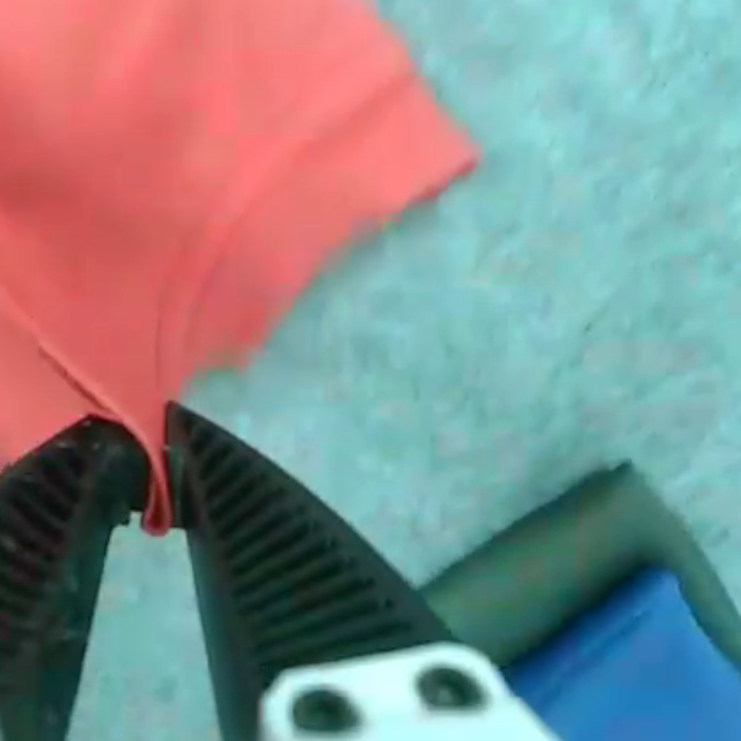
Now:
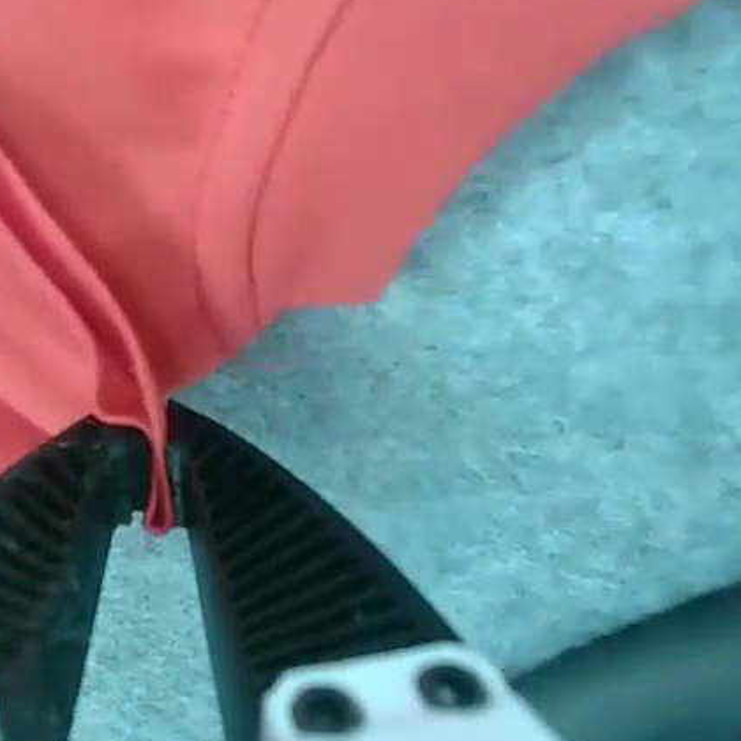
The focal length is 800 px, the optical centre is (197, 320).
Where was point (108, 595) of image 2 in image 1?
hidden
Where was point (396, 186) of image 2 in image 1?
[272, 299]
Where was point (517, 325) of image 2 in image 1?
[337, 382]
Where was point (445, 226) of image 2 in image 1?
[297, 324]
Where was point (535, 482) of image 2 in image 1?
[352, 486]
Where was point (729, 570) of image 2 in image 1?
[467, 541]
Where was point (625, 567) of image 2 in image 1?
[408, 544]
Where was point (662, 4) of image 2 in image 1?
[394, 212]
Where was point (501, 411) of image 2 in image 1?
[331, 438]
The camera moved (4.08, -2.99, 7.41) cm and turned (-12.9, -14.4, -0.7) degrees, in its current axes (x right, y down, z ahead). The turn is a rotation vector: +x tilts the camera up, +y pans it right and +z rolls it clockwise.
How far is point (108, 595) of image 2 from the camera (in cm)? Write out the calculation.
In image 1: hidden, so can't triangulate
Depth by eye ~ 17.4 cm
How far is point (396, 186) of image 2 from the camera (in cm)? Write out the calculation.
In image 1: (272, 299)
Lens distortion: small
With the camera's turn undone = (272, 299) rotated by (12.9, 14.4, 0.7) degrees = (493, 109)
Disparity in x = 493 - 396 = 97 px
Pixels from centre = 493 - 197 = 296 px
Depth = (focal length * move right - pixels from centre * move ahead) / disparity = (800 * 4.08 - 296 * 7.41) / 97 = (3264 - 2193.36) / 97 = 1070.64 / 97 = 11.0 cm
